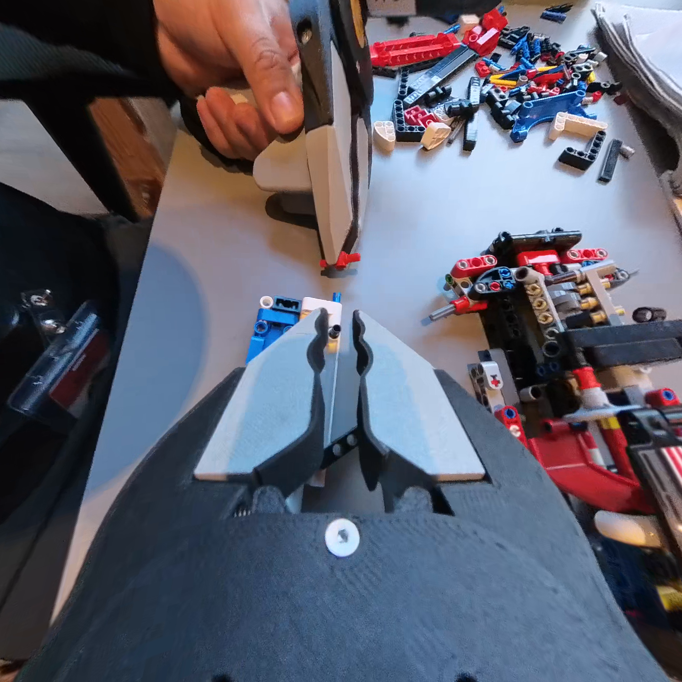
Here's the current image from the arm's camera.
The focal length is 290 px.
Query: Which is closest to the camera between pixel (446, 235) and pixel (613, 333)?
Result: Pixel (613, 333)
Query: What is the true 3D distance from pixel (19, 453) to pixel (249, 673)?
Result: About 9.8 inches
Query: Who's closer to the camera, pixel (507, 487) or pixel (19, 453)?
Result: Pixel (507, 487)
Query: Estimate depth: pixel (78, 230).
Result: About 9.8 inches
